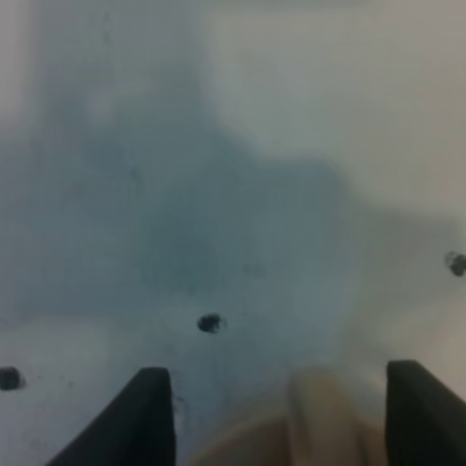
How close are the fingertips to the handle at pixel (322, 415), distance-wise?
2.0 in.

